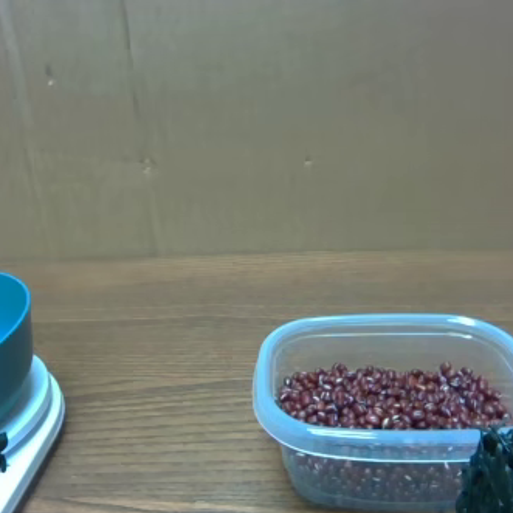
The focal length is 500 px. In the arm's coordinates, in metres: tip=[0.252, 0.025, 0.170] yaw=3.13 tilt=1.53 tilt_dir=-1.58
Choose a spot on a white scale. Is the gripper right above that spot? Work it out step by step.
White scale: pixel (31, 426)
Going straight down, the gripper lands: below the picture
Gap right in the picture ≈ -0.141 m
Gap up in the picture ≈ 0.179 m
Picture right, in the arm's axes = (cos(yaw), sin(yaw)) = (cos(3.13), sin(3.13)) = (-1.000, 0.012)
Picture up, in the arm's axes = (-sin(yaw), cos(yaw)) = (-0.012, -1.000)
Move = gap right · picture right + gap up · picture up = -0.141 · (-1.000, 0.012) + 0.179 · (-0.012, -1.000) = (0.139, -0.181) m
New position = tip + move = (0.252, 0.025) + (0.139, -0.181) = (0.391, -0.156) m
Distance to move = √(0.139² + (-0.181)²) = 0.228 m
Lined up (within 0.02 m)? 0.228 ≥ 0.02, so no
